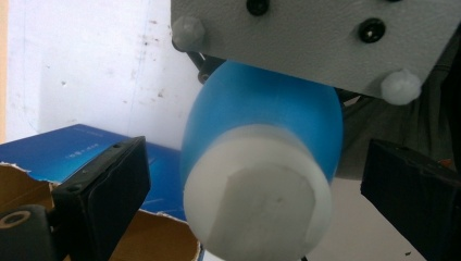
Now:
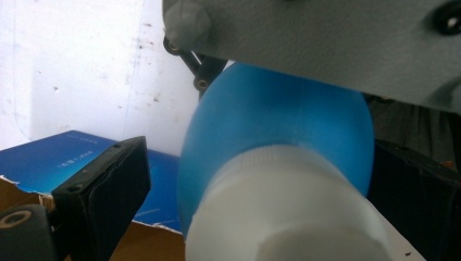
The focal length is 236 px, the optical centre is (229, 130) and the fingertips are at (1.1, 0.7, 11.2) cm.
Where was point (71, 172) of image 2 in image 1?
[77, 164]
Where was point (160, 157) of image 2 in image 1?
[162, 151]
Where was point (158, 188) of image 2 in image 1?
[160, 180]
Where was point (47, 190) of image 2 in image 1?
[56, 179]
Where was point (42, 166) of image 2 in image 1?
[52, 157]
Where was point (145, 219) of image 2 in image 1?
[149, 207]
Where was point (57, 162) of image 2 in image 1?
[65, 153]
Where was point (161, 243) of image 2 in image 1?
[164, 233]
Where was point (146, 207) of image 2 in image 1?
[150, 196]
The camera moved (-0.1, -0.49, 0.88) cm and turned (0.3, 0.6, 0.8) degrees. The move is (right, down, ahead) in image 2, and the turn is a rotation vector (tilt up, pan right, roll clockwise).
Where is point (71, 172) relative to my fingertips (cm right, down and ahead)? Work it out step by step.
Match in image 1: (77, 164)
Lens distortion: small
Corrected for the turn = (77, 164) rotated by (-0.3, -0.6, -0.8) degrees = (74, 168)
Disparity in y = 168 - 172 = -4 px, too small to triangulate
Depth by eye ~ 25.5 cm
Right of the camera ~ -17.3 cm
Down from the camera ~ 4.6 cm
From the fingertips = (right, down, depth) - fingertips = (-17.3, 4.6, 25.5) - (1.1, 0.7, 11.2) = (-18.4, 3.9, 14.3) cm
Between the fingers? no
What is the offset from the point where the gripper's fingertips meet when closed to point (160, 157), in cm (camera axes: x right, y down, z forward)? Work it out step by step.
Match in image 1: (162, 151)
Lens distortion: small
Corrected for the turn = (162, 151) rotated by (-0.3, -0.6, -0.8) degrees = (160, 153)
Disparity in y = 153 - 157 = -4 px, too small to triangulate
Depth by eye ~ 35.0 cm
Right of the camera = (x - centre x) * depth / focal length = (160 - 229) * 35.0 / 236 = -10.2 cm
Down from the camera = (y - centre y) * depth / focal length = (157 - 130) * 35.0 / 236 = 4.0 cm
From the fingertips = (right, down, depth) - fingertips = (-10.2, 4.0, 35.0) - (1.1, 0.7, 11.2) = (-11.3, 3.3, 23.8) cm
Between the fingers? no
